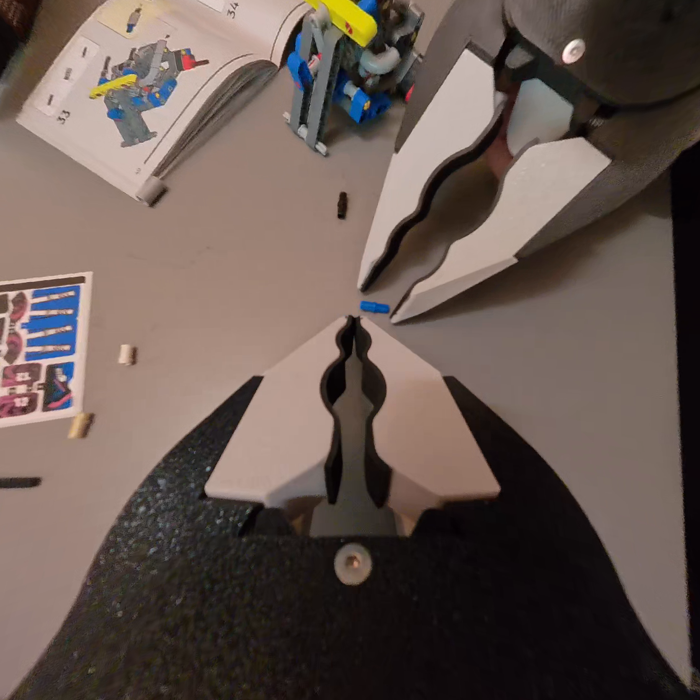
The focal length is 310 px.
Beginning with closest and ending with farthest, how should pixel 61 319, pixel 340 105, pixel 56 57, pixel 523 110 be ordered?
1. pixel 523 110
2. pixel 61 319
3. pixel 340 105
4. pixel 56 57

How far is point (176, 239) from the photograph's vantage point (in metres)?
0.18

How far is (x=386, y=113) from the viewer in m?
0.21

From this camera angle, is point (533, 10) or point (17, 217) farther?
point (17, 217)

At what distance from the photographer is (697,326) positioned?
16.8 cm

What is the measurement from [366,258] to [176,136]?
0.14 m

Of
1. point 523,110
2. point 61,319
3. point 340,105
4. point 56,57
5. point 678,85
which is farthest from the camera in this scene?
point 56,57

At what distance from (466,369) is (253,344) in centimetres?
11.4

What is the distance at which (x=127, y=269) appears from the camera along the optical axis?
6.90 inches

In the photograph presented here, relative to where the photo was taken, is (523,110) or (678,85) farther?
(523,110)

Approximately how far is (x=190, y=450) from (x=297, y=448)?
2.5 centimetres

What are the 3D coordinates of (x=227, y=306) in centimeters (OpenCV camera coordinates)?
(-6.7, -2.4, 17.1)

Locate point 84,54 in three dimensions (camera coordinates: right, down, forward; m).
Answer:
(-0.167, -0.186, 0.199)

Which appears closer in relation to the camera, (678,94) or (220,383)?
(678,94)

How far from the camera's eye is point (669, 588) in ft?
0.45

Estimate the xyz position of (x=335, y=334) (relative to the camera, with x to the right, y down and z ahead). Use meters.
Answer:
(-0.005, -0.006, 0.118)

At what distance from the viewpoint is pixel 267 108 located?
20.9 cm

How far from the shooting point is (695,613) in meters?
0.14

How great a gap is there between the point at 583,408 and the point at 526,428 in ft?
0.11

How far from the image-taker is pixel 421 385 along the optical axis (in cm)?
9.4

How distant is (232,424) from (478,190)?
0.659 ft

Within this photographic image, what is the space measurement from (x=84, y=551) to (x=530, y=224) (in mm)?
233

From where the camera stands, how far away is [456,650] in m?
0.04
